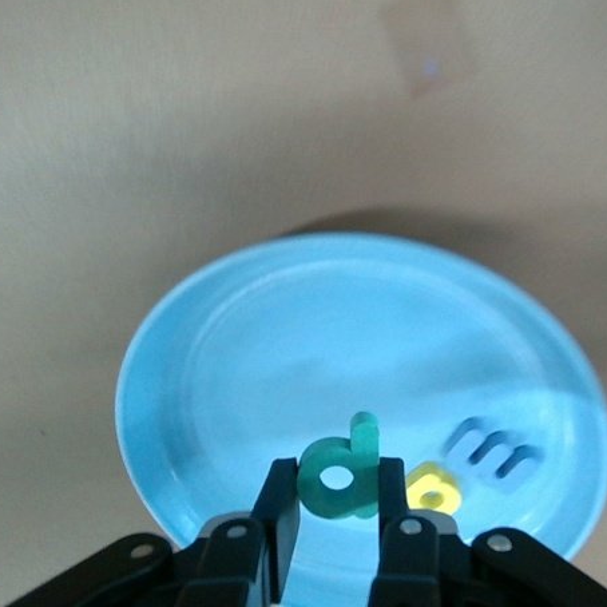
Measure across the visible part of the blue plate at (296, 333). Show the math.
True span: about 18.4 cm
Opposite edges: (118, 384), (605, 400)
Apparent span = sqrt((605 - 118)^2 + (400 - 384)^2) = 487 px
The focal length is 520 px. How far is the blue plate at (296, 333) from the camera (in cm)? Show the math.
Depth = focal length * true span / apparent span = 520 * 18.4 / 487 = 19.6 cm
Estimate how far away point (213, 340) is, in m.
0.210
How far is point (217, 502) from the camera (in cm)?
24.5
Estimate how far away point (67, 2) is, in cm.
17.4
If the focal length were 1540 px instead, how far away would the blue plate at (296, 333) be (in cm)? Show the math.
Depth = focal length * true span / apparent span = 1540 * 18.4 / 487 = 58.2 cm
